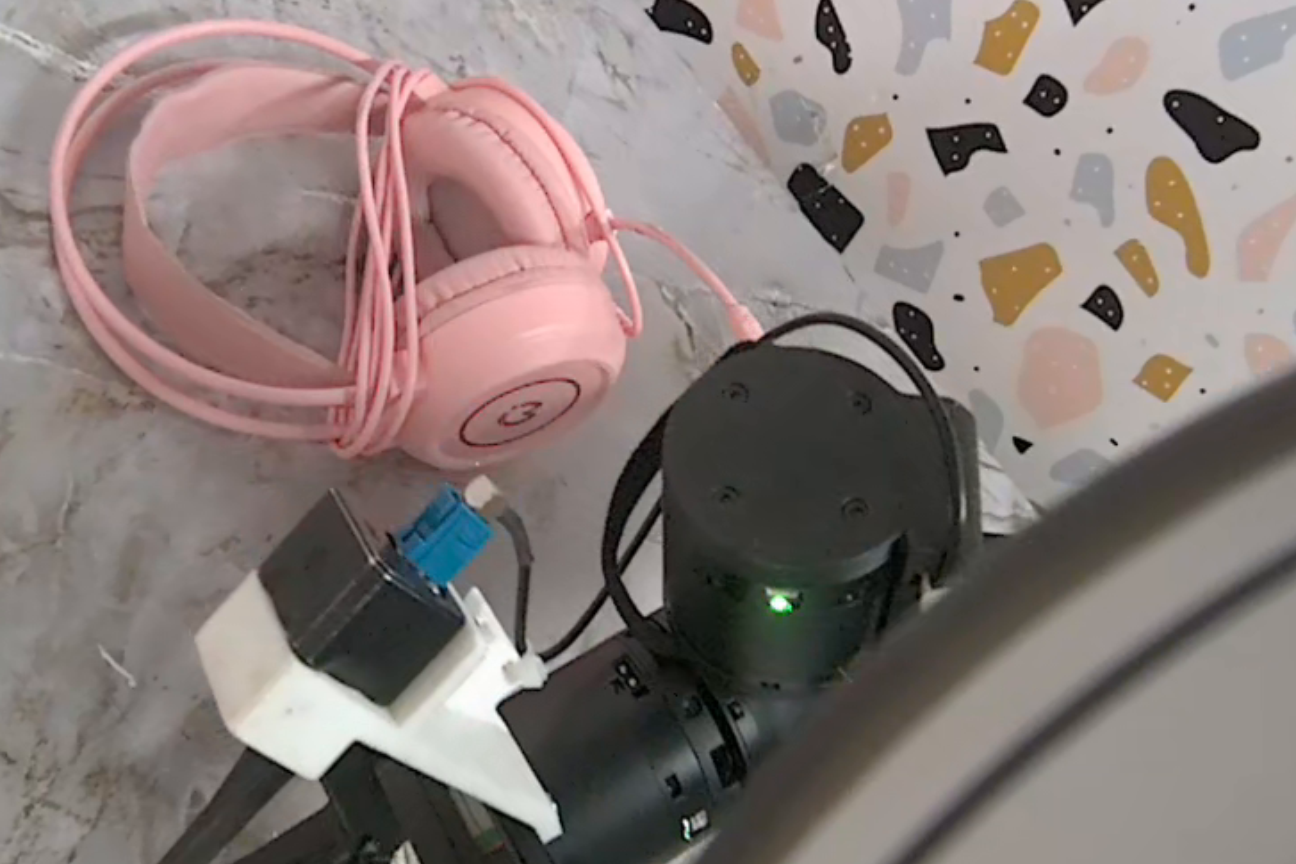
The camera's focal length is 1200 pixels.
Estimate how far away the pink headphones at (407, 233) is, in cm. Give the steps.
Real span: about 15.0 cm
Edge pixels: (348, 457), (447, 85)
Apparent span = sqrt((447 - 348)^2 + (457 - 85)^2) = 385 px
Depth = focal length * real span / apparent span = 1200 * 15.0 / 385 = 46.8 cm
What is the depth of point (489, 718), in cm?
28.0
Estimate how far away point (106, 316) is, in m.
0.427
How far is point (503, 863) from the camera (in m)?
0.283
